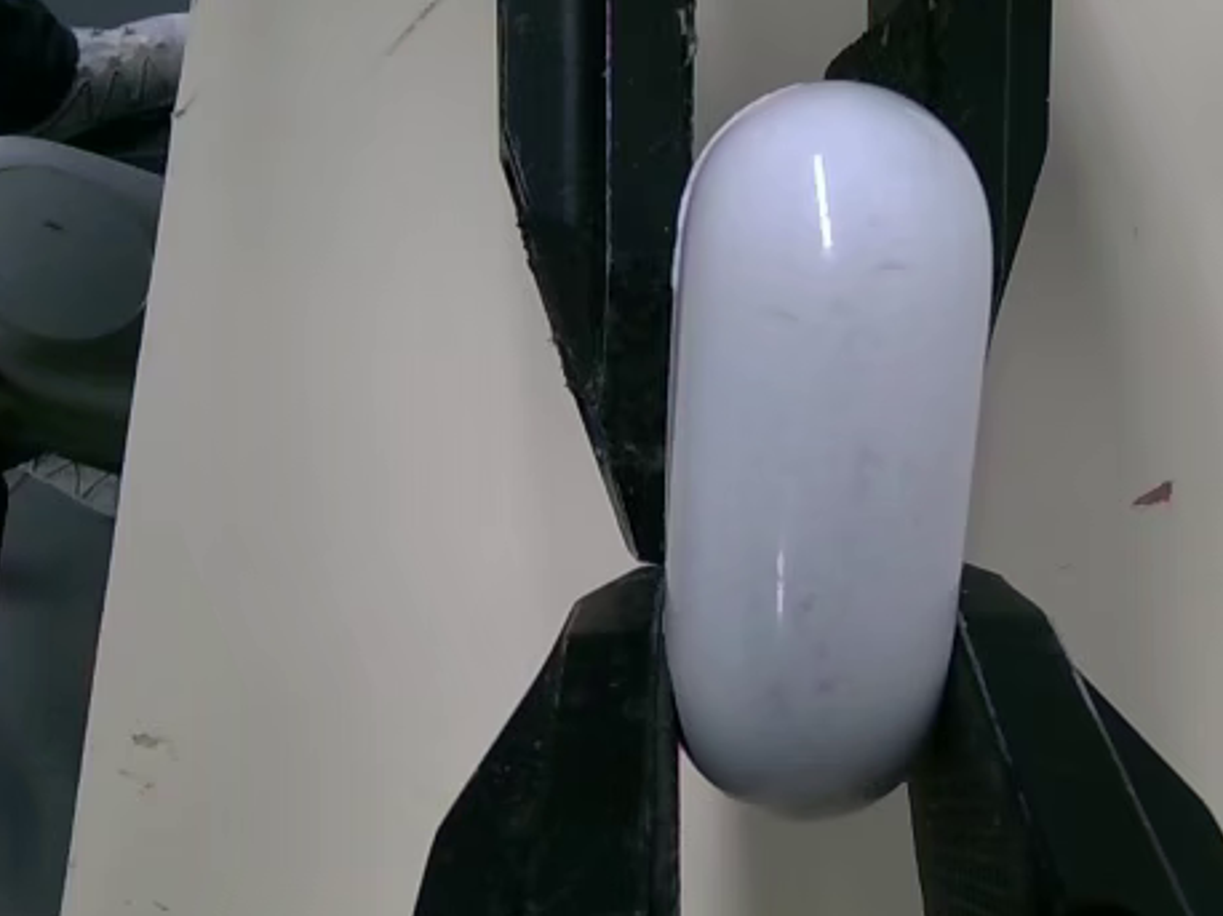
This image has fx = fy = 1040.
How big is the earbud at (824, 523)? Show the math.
Physical span ~ 5.2 cm
Endpoints: (813, 814), (841, 82)
Apparent span = sqrt((841 - 813)**2 + (814 - 82)**2) = 733 px
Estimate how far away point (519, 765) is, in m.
0.067
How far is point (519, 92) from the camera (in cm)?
8.2
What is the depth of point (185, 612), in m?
0.162
